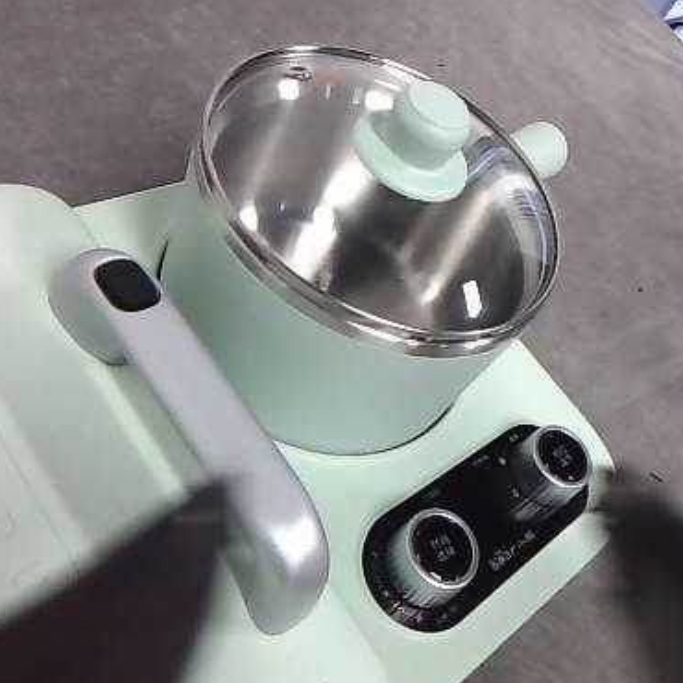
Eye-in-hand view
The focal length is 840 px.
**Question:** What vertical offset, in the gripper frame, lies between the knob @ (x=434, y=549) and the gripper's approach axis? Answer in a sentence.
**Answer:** In the tool frame, the up-or-down offset from the tool line to the knob @ (x=434, y=549) is 13.9 centimeters down.

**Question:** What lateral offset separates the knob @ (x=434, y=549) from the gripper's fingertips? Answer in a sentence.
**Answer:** The sideways correction needed to align the end effector with the knob @ (x=434, y=549) is 0.5 centimeters to the right.

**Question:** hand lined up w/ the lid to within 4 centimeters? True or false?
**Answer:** true

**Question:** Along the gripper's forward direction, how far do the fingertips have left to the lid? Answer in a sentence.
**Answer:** In the gripper's forward direction, the gap from the tips to the lid measures 20.8 centimeters.

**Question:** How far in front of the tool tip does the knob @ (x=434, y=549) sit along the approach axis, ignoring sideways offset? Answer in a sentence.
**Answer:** The forward offset of the knob @ (x=434, y=549) from the gripper's fingertips along the gripper's axis is 16.8 centimeters.

